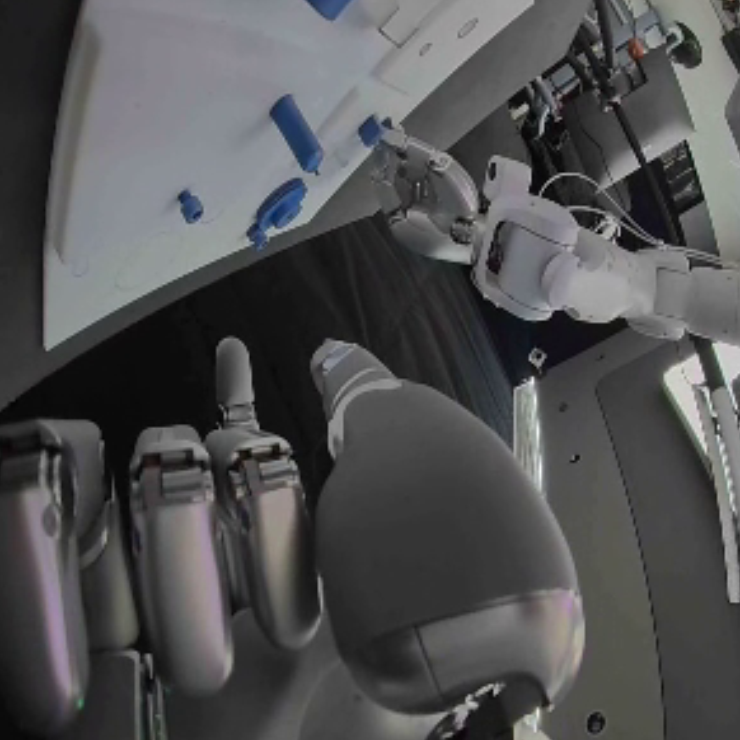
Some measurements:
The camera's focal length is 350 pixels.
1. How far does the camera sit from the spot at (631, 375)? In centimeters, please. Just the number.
210.2
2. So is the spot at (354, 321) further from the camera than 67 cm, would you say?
yes
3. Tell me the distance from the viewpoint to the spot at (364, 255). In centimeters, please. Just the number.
138.1
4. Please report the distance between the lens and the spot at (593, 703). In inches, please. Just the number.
37.1
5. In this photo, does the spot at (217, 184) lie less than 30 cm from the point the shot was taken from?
yes
